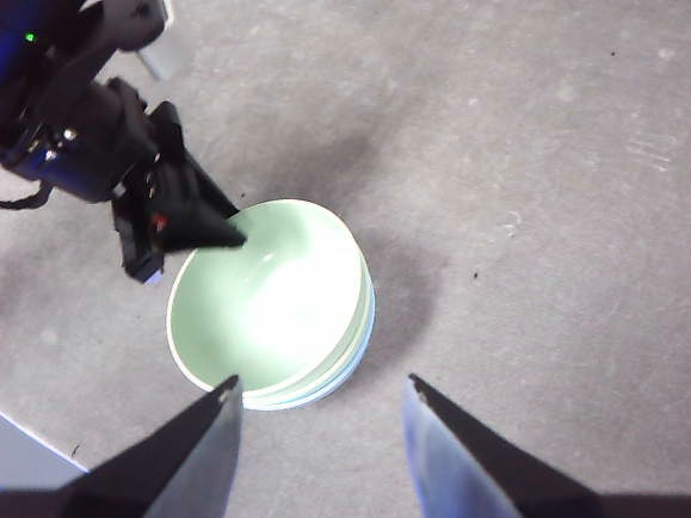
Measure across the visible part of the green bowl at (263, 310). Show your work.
Actual size ≈ 13.3 cm
Edge pixels: (170, 348), (358, 251)
Size in pixels = √((358 - 170)² + (348 - 251)²) = 212 px
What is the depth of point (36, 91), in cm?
26.8
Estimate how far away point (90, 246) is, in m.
0.50
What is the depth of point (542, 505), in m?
0.07
